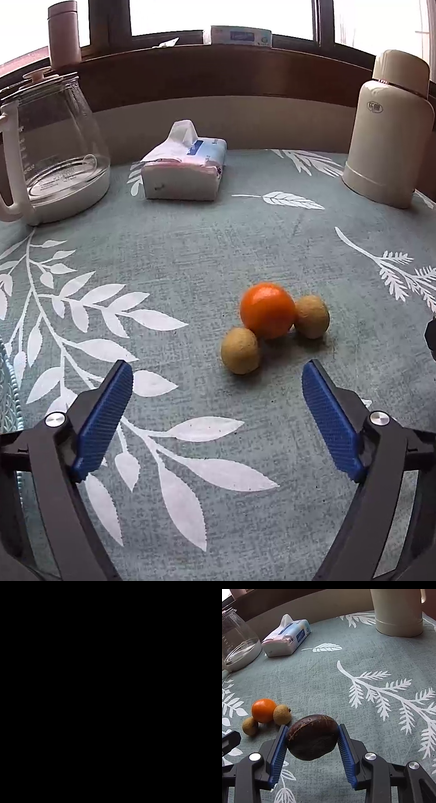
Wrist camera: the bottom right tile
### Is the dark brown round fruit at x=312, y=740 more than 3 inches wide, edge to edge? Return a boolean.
False

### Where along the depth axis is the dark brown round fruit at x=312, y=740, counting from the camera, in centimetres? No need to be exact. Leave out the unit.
10

